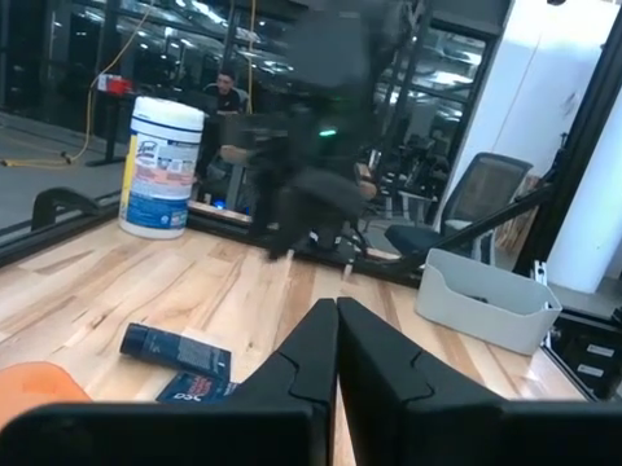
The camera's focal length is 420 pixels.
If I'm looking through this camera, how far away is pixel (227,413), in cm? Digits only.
3.4
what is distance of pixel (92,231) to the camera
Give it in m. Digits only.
0.644
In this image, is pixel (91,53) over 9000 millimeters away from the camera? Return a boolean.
False
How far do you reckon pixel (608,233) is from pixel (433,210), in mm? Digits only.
2179
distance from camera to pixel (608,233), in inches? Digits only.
157.5
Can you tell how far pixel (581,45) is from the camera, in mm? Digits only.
4213
